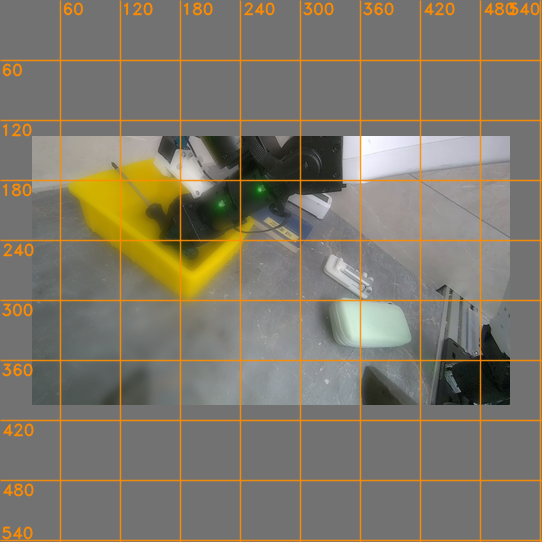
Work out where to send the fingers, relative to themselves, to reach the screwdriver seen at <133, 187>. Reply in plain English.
About 22.4 cm to the left, 2.6 cm up and 35.3 cm forward.
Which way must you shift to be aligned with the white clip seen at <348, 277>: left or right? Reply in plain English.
Hmm, right.
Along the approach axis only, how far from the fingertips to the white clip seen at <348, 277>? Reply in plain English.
35.7 cm.
